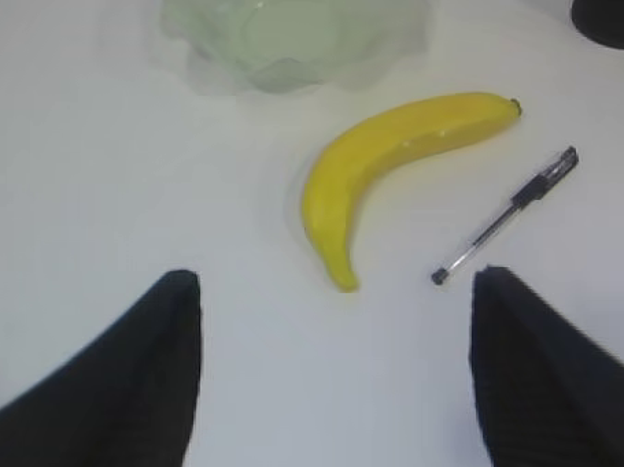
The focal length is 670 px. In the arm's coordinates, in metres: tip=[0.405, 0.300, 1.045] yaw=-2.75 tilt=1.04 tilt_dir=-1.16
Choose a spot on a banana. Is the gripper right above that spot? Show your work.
Banana: pixel (423, 128)
Where the gripper would land: below the image
Offset right in the image ≈ 0.059 m
Offset up in the image ≈ 0.251 m
Image right, in the arm's axes = (cos(yaw), sin(yaw)) = (cos(-2.75), sin(-2.75)) = (-0.924, -0.382)
Image up, in the arm's axes = (-sin(yaw), cos(yaw)) = (0.382, -0.924)
Move = offset right * image right + offset up * image up = 0.059 * (-0.924, -0.382) + 0.251 * (0.382, -0.924) = (0.041, -0.254) m
Target = tip + move = (0.405, 0.300) + (0.041, -0.254) = (0.446, 0.046) m
Distance to move = sqrt(0.041^2 + (-0.254)^2) = 0.257 m
Lined up (within 0.02 m)? 0.257 >= 0.02, so no
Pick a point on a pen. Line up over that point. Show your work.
Pen: pixel (550, 175)
Where the gripper would land: below the image
Offset right in the image ≈ 0.149 m
Offset up in the image ≈ 0.229 m
Image right, in the arm's axes = (cos(yaw), sin(yaw)) = (cos(-2.75), sin(-2.75)) = (-0.924, -0.382)
Image up, in the arm's axes = (-sin(yaw), cos(yaw)) = (0.382, -0.924)
Move = offset right * image right + offset up * image up = 0.149 * (-0.924, -0.382) + 0.229 * (0.382, -0.924) = (-0.050, -0.269) m
Target = tip + move = (0.405, 0.300) + (-0.050, -0.269) = (0.355, 0.031) m
Distance to move = sqrt((-0.050)^2 + (-0.269)^2) = 0.274 m
Lined up already (within 0.02 m)? 0.274 >= 0.02, so no
